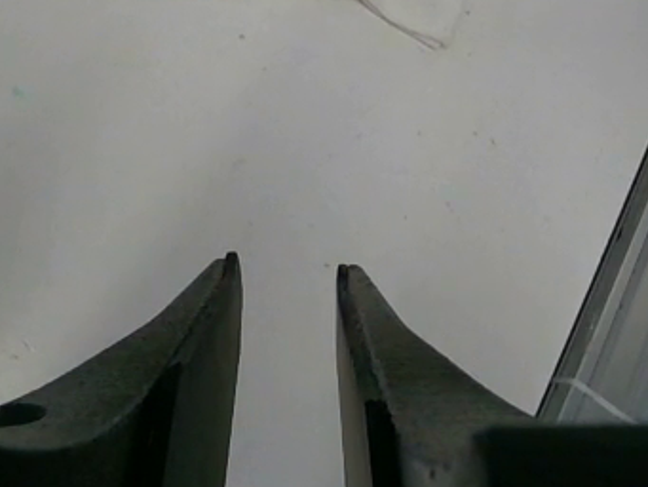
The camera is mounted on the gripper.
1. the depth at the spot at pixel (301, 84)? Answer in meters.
0.442 meters
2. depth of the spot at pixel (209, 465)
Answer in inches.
4.6 inches
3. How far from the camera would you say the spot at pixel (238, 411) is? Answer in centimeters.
39.6 centimeters
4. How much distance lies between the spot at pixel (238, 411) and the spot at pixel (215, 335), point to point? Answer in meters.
0.291 meters
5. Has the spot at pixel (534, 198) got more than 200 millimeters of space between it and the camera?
Yes
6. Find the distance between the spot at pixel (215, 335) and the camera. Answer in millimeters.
116 millimeters
